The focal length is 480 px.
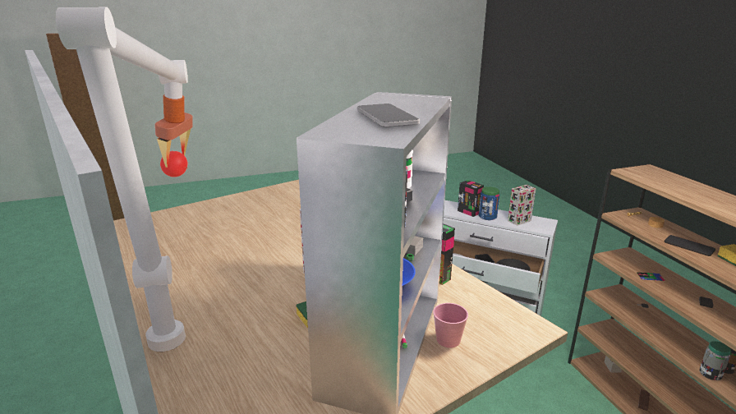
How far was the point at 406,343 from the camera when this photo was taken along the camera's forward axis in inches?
42.86

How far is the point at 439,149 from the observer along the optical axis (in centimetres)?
110.9

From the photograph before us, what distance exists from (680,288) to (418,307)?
1.20 metres

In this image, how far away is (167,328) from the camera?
1101mm

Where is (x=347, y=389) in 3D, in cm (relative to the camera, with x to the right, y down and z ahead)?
(-4.0, 35.0, 92.9)

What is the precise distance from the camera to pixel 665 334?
186.3 cm

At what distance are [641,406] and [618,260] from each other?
2.001 feet

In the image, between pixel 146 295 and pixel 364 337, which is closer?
pixel 364 337

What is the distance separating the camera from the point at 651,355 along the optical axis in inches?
80.11

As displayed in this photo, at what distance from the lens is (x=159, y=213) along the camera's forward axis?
1.80 meters

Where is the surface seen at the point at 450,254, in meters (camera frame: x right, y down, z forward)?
(0.228, 0.131, 1.339)

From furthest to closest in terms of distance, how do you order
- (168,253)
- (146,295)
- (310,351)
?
(168,253)
(146,295)
(310,351)

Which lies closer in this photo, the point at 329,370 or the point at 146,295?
the point at 329,370

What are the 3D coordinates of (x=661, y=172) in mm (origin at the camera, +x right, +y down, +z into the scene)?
(1139, -135, 1880)

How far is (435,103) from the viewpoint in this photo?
1.01 metres

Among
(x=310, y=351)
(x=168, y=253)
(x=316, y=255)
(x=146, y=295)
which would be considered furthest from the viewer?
(x=168, y=253)

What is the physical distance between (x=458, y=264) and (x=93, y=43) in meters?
1.84

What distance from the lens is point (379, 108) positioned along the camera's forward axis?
91.9 cm

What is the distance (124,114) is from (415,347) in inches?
29.84

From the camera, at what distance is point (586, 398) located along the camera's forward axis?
208.4 centimetres

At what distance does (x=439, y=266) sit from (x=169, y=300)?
25.36 inches

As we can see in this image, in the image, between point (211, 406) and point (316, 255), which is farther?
point (211, 406)

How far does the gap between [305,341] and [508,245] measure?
56.19 inches
